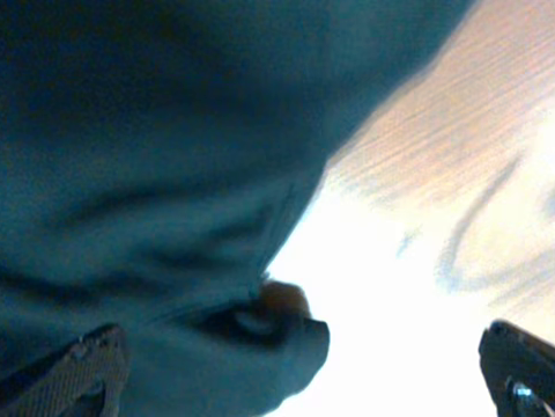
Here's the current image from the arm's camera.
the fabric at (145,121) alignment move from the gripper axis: Left: 3.0 inches, then up: 1.2 inches.
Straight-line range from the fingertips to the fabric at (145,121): 5.4 inches.
